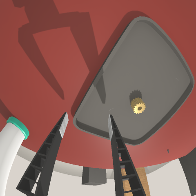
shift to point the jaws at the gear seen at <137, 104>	right 0.079 meters; up 0.020 meters
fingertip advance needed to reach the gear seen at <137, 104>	0.007 meters
